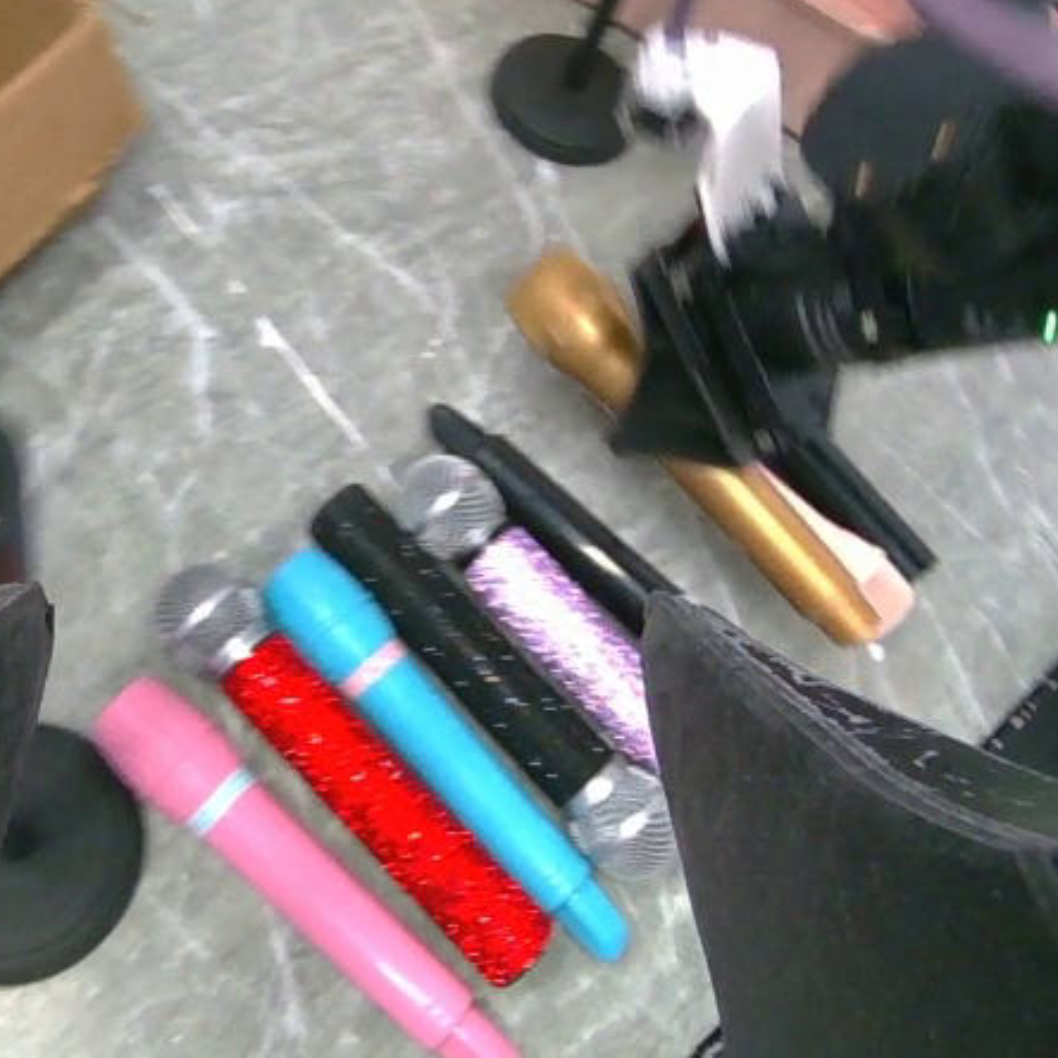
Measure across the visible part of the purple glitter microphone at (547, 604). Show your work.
Actual size ≈ 4.0 cm
Endpoints: (516, 636), (572, 581)
Size in the image = √((572 - 516)² + (636 - 581)²) = 78 px
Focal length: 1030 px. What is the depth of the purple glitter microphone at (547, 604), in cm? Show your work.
Distance = focal length · actual size / size in the image = 1030 · 4.0 / 78 = 52.8 cm
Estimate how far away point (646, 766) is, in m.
0.50
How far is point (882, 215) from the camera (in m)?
0.30
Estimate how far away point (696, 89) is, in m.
0.36
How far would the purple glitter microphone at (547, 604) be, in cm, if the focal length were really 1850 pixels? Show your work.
Distance = focal length · actual size / size in the image = 1850 · 4.0 / 78 = 94.9 cm
